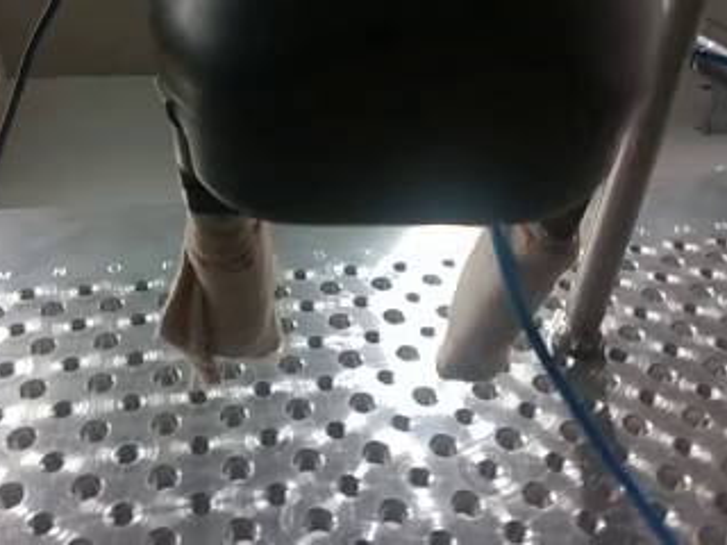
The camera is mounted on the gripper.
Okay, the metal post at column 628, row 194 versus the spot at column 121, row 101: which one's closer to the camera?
metal post at column 628, row 194
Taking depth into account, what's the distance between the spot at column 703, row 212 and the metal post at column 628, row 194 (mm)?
141
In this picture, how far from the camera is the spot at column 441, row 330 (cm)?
24.5
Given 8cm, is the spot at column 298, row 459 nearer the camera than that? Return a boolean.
False
